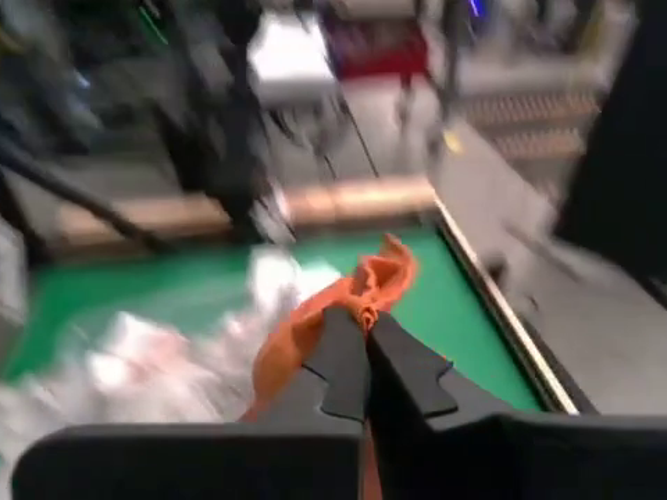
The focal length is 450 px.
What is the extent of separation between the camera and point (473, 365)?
61.8cm

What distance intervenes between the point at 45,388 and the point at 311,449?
0.605m

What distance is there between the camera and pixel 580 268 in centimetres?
206.2

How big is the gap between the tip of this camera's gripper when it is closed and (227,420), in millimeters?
365

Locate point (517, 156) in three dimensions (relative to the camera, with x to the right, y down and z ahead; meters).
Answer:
(1.142, -0.583, 2.831)

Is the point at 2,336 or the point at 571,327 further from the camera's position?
the point at 571,327

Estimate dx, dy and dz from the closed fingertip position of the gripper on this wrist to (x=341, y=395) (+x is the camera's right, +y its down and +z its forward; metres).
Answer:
(-0.006, 0.002, -0.044)

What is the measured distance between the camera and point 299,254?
2.593ft

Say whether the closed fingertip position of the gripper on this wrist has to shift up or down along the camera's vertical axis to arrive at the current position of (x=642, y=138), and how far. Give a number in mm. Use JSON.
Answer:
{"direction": "up", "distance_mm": 436}

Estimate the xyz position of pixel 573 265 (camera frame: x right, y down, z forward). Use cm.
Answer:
(109.0, 7.3, 207.7)

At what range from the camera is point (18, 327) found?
2.132ft

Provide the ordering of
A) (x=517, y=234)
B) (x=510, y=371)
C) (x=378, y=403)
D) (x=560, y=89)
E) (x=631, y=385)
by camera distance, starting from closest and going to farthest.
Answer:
(x=378, y=403) → (x=510, y=371) → (x=631, y=385) → (x=517, y=234) → (x=560, y=89)

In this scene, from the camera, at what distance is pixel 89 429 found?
0.035 m

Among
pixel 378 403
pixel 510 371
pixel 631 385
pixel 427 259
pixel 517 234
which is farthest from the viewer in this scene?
pixel 517 234

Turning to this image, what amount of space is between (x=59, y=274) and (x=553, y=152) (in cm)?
290.8

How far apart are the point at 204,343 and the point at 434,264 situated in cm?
43.3

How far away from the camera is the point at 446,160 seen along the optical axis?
9.152ft

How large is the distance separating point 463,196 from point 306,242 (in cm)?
185.7

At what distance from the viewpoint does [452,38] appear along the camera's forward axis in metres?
2.545

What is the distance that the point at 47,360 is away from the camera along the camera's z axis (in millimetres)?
607

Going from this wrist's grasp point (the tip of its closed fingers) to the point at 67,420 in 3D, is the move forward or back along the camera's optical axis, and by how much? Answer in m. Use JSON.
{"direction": "forward", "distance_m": 0.385}

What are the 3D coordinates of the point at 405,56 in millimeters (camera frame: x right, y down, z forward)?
(421, -1148, 2676)

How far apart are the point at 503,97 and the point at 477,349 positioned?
11.069 feet

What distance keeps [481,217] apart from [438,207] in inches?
62.16

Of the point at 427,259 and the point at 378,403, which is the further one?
the point at 427,259

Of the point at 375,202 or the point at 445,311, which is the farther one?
the point at 375,202

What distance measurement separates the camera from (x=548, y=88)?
12.063 feet
